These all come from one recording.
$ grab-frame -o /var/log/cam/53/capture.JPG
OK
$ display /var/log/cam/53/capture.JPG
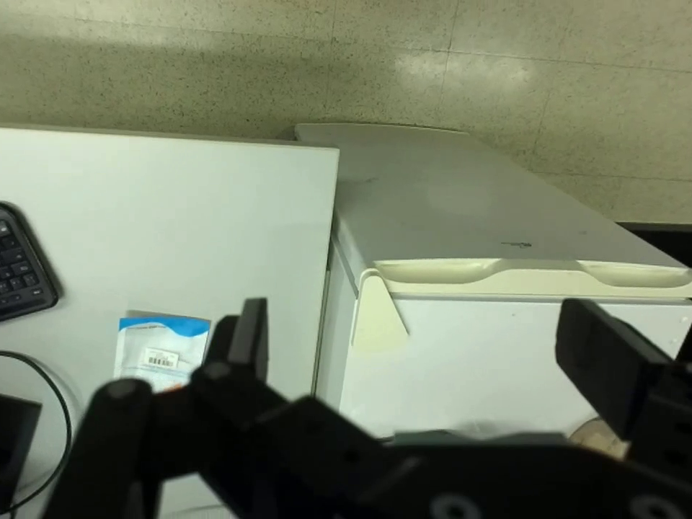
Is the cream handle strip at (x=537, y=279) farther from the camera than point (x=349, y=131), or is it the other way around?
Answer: point (x=349, y=131)
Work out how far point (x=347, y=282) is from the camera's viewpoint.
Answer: 73.2 centimeters
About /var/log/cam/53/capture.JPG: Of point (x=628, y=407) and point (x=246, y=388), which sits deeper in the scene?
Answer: point (x=628, y=407)
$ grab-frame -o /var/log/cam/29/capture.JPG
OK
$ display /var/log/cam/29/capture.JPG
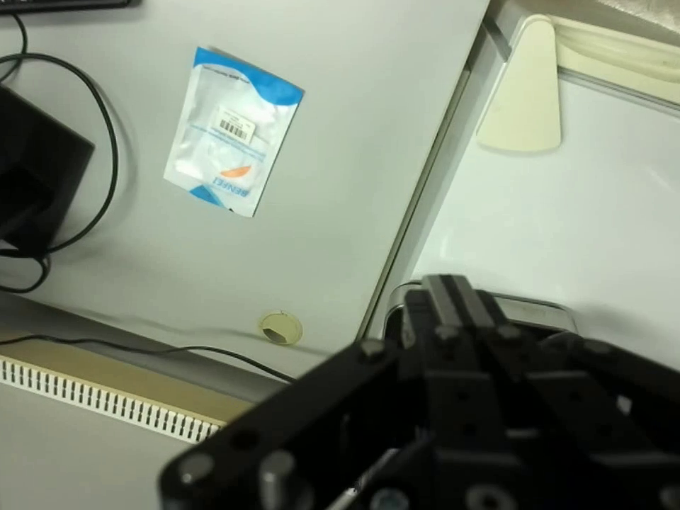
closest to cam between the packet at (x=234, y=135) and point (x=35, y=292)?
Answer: the packet at (x=234, y=135)
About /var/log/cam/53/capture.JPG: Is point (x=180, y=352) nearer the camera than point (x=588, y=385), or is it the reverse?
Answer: point (x=588, y=385)
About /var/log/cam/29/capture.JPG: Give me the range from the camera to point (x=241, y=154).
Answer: 70.4 centimeters
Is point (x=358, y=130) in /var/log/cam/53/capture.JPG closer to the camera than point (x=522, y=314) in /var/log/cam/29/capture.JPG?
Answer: nope
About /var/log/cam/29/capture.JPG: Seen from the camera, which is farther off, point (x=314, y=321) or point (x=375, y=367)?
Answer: point (x=314, y=321)
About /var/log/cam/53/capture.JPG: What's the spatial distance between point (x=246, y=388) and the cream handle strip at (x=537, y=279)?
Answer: 65.0 centimeters
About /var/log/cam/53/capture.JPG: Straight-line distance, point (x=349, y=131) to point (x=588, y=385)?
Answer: 128.0 centimeters
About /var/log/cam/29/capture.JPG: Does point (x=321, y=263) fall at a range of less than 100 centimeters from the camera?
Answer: yep
